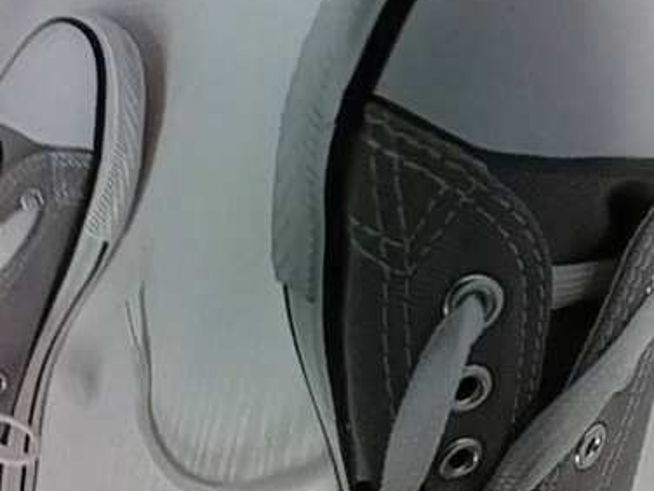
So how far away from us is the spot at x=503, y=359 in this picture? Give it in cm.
8.6 centimeters
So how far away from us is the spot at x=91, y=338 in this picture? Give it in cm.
24.9 centimeters
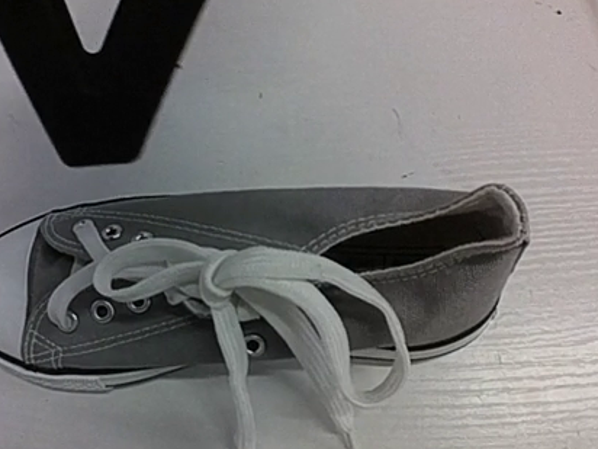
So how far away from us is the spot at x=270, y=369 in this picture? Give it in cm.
20.7 centimeters
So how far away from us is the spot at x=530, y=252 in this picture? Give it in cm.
21.1 centimeters
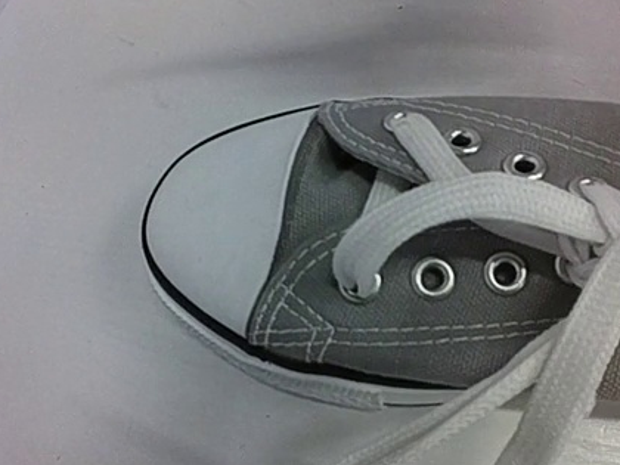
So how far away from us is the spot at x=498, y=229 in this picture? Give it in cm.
9.6 centimeters
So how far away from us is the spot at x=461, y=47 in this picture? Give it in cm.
17.3 centimeters
